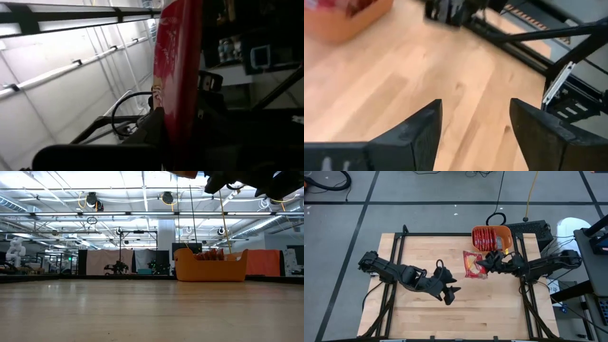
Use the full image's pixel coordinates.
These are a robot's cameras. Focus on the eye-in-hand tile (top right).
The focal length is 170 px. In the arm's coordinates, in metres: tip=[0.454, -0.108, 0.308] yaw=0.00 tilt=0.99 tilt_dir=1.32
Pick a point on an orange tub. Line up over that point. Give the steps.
Orange tub: at (341, 12)
Spot straight below the gripper: (415, 165)
Gap right in the image ≈ -0.199 m
Gap up in the image ≈ 0.255 m
Image right, in the arm's axes = (cos(yaw), sin(yaw)) = (cos(0.00), sin(0.00)) = (1.000, 0.000)
Image up, in the arm's axes = (-sin(yaw), cos(yaw)) = (0.000, 1.000)
Move = gap right * image right + gap up * image up = -0.199 * (1.000, 0.000) + 0.255 * (0.000, 1.000) = (-0.199, 0.255) m
New position = tip + move = (0.454, -0.108) + (-0.199, 0.255) = (0.255, 0.147) m
Length of the move = sqrt((-0.199)^2 + 0.255^2) = 0.323 m
Already lined up (within 0.02 m)? 0.323 >= 0.02, so no
